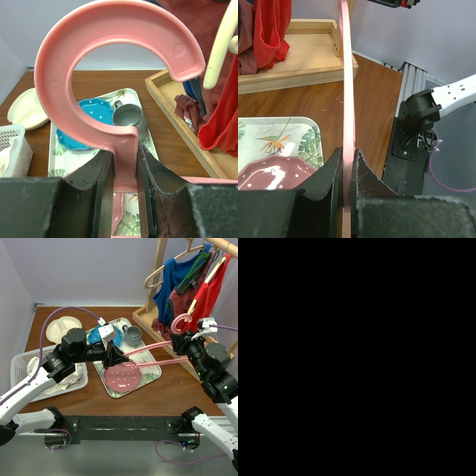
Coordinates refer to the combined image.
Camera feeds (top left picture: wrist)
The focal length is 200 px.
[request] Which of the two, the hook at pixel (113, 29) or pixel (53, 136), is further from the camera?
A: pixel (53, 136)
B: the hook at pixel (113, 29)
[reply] A
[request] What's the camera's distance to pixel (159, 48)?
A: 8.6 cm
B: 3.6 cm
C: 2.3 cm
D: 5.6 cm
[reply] A
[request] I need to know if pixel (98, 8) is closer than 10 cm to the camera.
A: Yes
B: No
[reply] A
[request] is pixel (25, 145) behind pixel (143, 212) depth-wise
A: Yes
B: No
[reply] A
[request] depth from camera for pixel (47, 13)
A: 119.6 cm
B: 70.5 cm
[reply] B
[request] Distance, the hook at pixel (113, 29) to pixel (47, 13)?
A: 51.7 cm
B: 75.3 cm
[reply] B
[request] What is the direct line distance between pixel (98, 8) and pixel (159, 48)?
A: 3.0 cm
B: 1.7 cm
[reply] A
